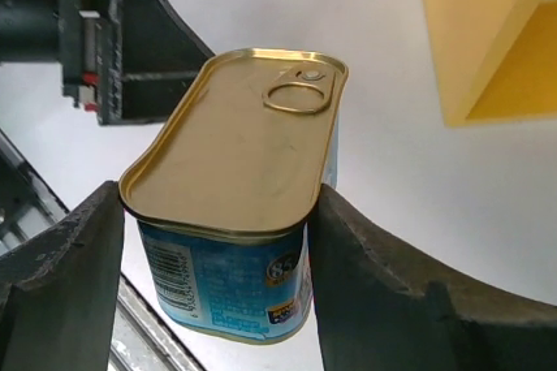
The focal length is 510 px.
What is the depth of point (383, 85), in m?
0.422
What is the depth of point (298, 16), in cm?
46.0
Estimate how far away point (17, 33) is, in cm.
25.9
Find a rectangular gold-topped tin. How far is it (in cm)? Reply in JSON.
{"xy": [233, 167], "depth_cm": 14.2}
